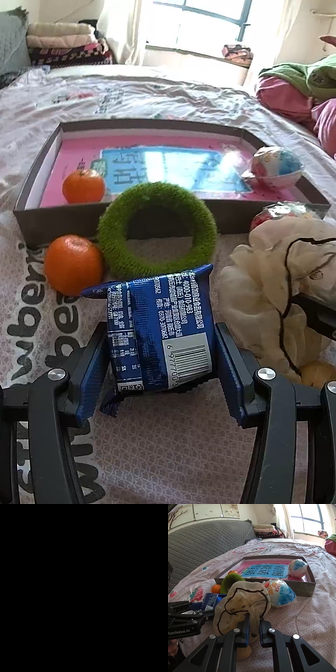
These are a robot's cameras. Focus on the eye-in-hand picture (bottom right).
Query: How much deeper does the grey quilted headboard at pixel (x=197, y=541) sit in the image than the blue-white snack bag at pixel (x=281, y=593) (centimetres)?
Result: approximately 46.6 centimeters
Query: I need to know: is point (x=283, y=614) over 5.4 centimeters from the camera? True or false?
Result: true
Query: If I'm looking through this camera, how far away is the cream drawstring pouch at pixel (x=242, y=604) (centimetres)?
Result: approximately 11.0 centimeters
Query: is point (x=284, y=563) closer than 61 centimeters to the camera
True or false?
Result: true
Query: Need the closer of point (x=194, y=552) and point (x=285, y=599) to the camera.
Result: point (x=285, y=599)
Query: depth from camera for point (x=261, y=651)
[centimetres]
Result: approximately 8.9 centimeters
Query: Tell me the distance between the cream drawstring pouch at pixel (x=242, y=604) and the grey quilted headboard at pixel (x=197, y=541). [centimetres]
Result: approximately 90.8 centimeters
